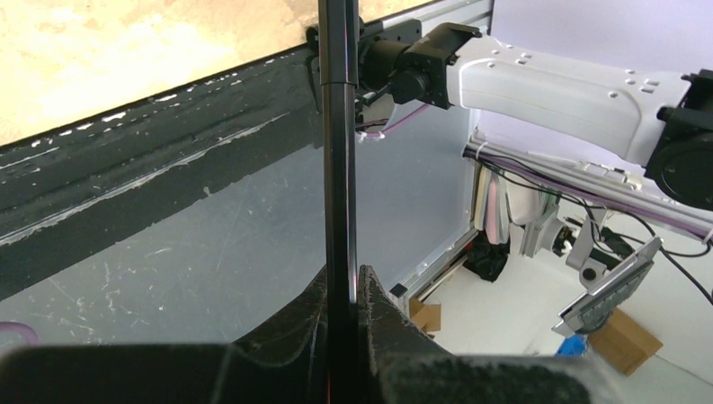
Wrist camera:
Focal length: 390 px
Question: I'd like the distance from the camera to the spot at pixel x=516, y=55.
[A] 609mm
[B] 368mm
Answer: B

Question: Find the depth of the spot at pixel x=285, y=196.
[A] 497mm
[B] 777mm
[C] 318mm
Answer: A

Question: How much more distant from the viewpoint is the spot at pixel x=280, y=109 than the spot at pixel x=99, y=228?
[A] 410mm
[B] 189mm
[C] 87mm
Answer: C

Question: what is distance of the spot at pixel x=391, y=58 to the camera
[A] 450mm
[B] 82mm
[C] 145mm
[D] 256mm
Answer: A

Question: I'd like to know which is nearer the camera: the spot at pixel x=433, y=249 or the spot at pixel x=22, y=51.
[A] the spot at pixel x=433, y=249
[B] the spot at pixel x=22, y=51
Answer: B

